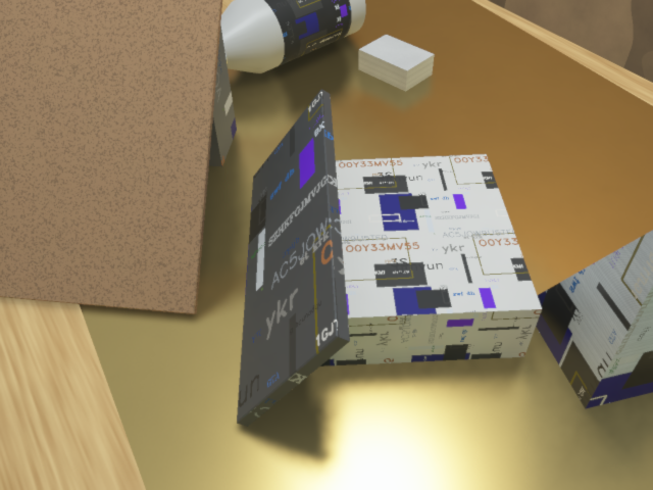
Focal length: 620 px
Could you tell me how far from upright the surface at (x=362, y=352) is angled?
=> 0°
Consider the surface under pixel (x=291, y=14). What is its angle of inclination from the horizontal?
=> 52°
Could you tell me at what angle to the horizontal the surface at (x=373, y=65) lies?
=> 90°
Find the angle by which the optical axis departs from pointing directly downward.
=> 44°
